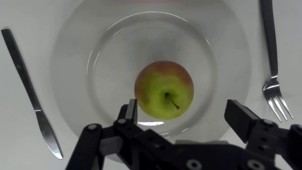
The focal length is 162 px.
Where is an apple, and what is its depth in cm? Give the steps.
Location: (163, 87)
Opposite edges: (134, 90), (193, 90)
Span in pixels = 193 - 134 = 59 px
Real span ~ 6.3 cm
Depth = focal length * real span / span in pixels = 162 * 6.3 / 59 = 17.3 cm
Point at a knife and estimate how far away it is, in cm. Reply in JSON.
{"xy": [30, 92], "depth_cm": 22.9}
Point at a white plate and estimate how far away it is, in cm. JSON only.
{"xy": [68, 71], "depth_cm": 20.4}
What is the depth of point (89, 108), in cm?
22.5
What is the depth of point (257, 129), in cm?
10.0
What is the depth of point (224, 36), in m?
0.204
